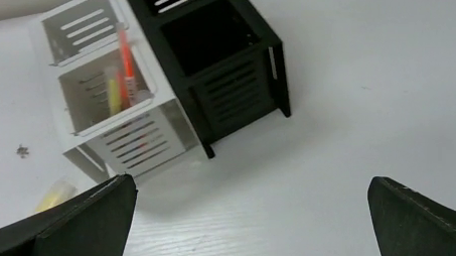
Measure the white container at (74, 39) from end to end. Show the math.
Physical size ≈ 20.2 cm
Endpoints: (59, 7), (144, 172)
Apparent size = √((144 − 59)² + (172 − 7)²) = 186 px
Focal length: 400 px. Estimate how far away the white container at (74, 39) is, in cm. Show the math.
Distance = focal length × physical size / apparent size = 400 × 20.2 / 186 = 43.4 cm
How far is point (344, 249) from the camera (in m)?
0.380
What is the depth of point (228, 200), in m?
0.426
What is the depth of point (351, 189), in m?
0.409
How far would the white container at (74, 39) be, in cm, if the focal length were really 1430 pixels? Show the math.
Distance = focal length × physical size / apparent size = 1430 × 20.2 / 186 = 155.3 cm
